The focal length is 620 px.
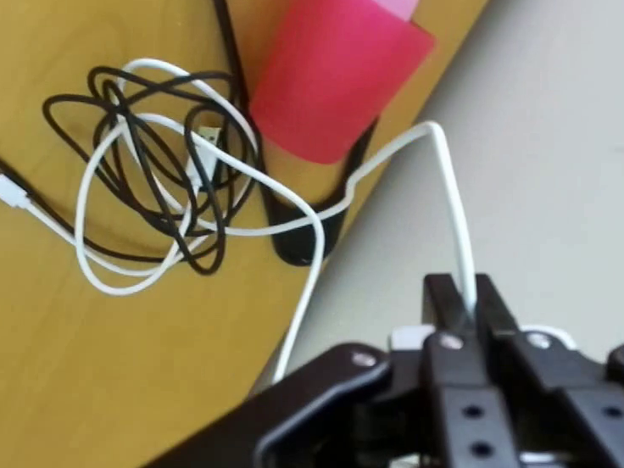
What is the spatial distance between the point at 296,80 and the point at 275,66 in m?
0.02

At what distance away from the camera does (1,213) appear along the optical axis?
346 mm

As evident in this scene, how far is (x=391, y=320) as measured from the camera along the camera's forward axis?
417mm

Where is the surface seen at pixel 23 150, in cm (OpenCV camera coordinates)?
(-15.0, -4.3, 33.4)

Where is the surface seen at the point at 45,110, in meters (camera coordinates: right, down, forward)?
(-0.136, -0.063, 0.327)

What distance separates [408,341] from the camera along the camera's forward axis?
136mm

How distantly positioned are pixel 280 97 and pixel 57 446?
28.9cm

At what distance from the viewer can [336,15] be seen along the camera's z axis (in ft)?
0.97

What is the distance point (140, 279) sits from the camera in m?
0.39

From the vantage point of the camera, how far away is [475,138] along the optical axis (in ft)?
1.28

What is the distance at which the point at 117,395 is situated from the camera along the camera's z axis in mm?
429

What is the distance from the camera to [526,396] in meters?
0.11

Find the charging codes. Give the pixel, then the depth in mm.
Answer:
[204,158], 353 mm

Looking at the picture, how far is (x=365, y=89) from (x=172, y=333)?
8.38 inches

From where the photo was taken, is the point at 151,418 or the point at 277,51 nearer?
the point at 277,51

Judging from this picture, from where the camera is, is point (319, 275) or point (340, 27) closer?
point (340, 27)

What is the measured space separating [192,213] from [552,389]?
0.940ft

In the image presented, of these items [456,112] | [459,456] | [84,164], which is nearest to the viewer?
[459,456]
